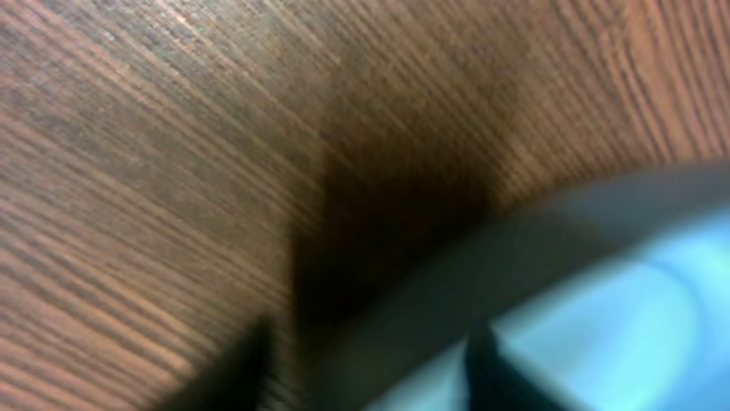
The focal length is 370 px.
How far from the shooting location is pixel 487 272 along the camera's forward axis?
4.06 inches

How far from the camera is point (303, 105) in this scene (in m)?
0.082

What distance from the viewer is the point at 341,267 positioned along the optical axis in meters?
0.098

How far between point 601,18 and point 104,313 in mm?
142

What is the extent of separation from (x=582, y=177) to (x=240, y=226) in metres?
0.089

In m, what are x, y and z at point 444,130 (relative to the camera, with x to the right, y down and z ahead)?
(0.018, -0.018, 0.087)

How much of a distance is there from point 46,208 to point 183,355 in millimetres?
51

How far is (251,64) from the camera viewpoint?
7.7 centimetres

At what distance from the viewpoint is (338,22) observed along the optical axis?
0.077 m

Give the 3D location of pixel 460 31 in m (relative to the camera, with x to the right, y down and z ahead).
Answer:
(0.020, -0.038, 0.080)

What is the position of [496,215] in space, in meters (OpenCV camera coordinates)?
(0.035, 0.002, 0.098)

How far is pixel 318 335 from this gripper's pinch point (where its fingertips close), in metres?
0.017

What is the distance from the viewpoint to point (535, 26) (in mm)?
83

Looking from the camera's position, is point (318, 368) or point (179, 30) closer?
point (179, 30)

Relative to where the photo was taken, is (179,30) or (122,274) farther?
(122,274)

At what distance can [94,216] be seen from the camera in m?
0.085

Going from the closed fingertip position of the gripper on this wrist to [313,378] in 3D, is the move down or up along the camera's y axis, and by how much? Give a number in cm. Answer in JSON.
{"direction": "down", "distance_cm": 1.9}

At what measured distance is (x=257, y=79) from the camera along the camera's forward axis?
7.9 cm

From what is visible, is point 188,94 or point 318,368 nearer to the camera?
point 188,94

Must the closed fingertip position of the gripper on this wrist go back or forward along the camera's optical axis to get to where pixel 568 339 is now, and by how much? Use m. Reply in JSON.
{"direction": "forward", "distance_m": 0.025}

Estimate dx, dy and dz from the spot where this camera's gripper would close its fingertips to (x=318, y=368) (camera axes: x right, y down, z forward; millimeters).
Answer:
(-13, 15, 16)

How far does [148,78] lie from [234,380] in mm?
62

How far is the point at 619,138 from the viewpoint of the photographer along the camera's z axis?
9.7 cm

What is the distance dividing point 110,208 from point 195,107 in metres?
0.032
